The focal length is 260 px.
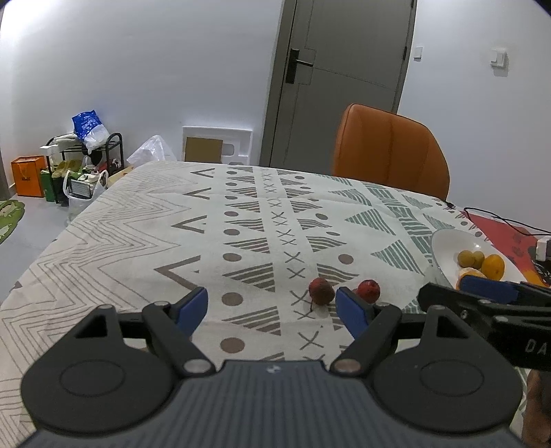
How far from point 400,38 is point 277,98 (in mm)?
1014

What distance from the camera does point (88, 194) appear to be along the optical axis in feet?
4.173

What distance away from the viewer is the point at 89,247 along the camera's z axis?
0.770ft

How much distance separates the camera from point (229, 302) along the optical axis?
0.719 feet

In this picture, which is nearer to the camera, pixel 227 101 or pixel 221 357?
pixel 221 357

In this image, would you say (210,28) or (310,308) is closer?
(310,308)

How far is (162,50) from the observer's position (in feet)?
4.033

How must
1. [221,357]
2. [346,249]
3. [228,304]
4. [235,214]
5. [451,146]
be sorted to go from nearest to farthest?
[221,357] < [228,304] < [346,249] < [235,214] < [451,146]

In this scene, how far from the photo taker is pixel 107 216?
0.946 feet

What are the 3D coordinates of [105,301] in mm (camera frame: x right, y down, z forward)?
(-148, 63, 185)

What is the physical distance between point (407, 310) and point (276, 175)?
333 millimetres

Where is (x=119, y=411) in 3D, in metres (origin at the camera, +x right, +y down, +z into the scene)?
(-0.033, 0.039, 0.037)

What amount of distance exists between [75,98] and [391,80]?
7.502ft

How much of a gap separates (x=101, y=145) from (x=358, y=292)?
5.869 feet

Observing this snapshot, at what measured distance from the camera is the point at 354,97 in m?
1.495

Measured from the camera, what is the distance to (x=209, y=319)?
0.200m

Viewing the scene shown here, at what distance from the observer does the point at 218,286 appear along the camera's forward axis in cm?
23.0

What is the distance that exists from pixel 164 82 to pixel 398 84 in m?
1.584

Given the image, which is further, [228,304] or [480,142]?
[480,142]

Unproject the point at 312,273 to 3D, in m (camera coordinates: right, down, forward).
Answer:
(0.040, 0.045, 0.260)

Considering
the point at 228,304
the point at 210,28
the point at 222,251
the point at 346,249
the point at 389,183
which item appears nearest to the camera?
the point at 228,304

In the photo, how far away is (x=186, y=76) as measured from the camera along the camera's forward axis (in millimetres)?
1356

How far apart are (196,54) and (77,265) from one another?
1.590m
